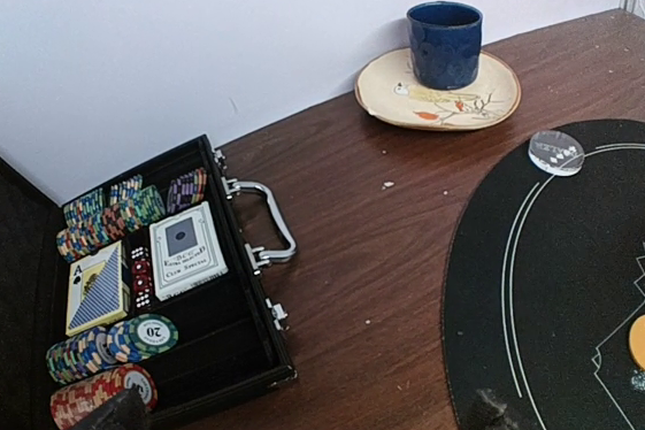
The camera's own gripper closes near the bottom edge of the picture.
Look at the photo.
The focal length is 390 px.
Input: Distance of the open black chip case at (225, 332) from the gripper fingertips? Answer in millimetres.
Output: ~201 mm
